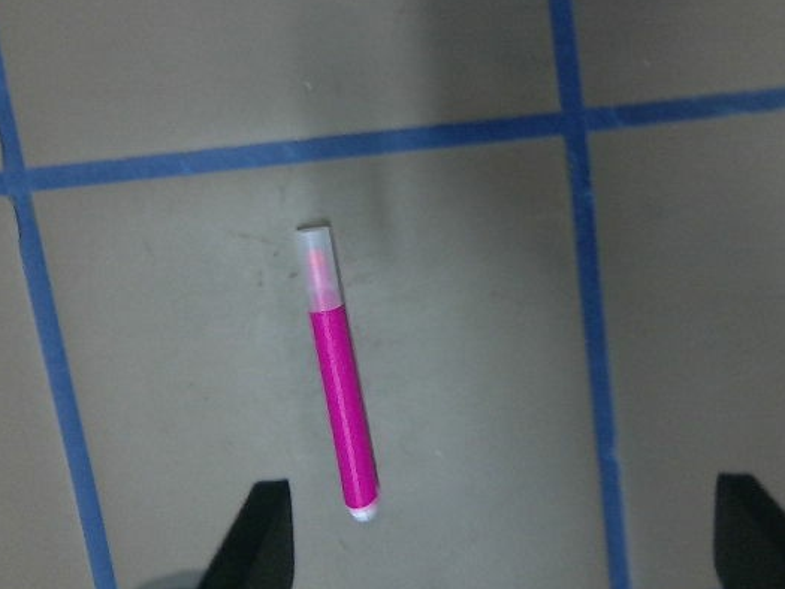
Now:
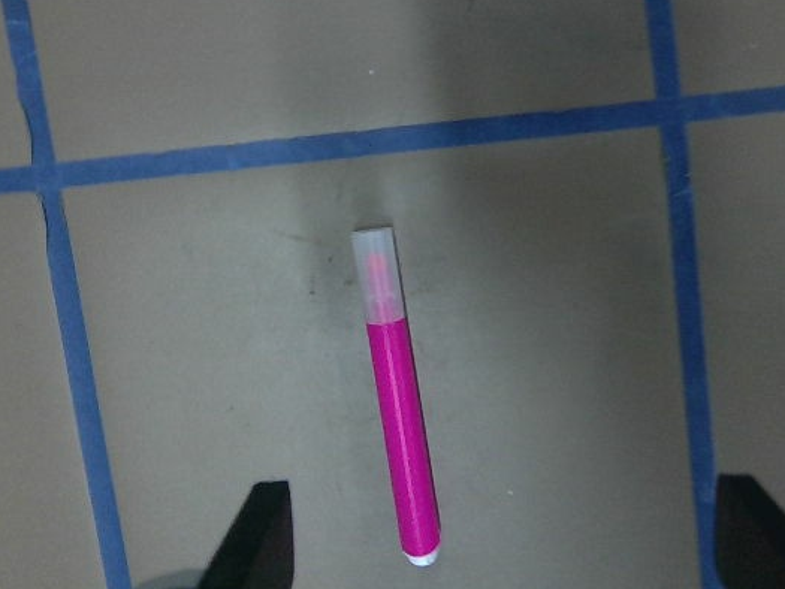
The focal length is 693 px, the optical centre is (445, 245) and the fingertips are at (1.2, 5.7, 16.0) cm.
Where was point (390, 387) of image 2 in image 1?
[331, 366]
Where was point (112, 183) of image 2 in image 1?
[77, 186]
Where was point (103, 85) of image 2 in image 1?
[64, 102]
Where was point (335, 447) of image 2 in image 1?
[285, 417]
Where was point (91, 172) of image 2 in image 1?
[58, 177]
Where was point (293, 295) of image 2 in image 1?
[243, 286]
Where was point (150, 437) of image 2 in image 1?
[118, 408]
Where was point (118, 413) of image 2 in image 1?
[89, 388]
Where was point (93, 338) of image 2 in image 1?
[65, 326]
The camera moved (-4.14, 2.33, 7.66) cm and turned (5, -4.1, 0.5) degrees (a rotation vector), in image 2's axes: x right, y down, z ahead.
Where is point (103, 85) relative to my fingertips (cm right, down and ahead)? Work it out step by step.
In image 1: (64, 102)
Lens distortion: small
Corrected for the turn = (64, 102) rotated by (-5, 4.1, -0.5) degrees = (130, 171)
Parallax in y = 171 − 85 = 86 px
Pixels from centre = 171 − 245 = -74 px
Depth = (focal length × move down − pixels from centre × move ahead) / parallax = (693 × 2.33 − (-74) × 7.66) / 86 = (1614.69 − (-566.84)) / 86 = 2181.53 / 86 = 25.4 cm
Right of the camera = (x − centre x) × depth / focal length = (103 − 445) × 25.4 / 693 = -12.5 cm
Down from the camera = (y − centre y) × depth / focal length = (85 − 245) × 25.4 / 693 = -5.9 cm
Offset = (right, down, depth) − fingertips = (-12.5, -5.9, 25.4) − (1.2, 5.7, 16.0) = (-13.7, -11.6, 9.4) cm
Would the fingertips close on that exact spot? no
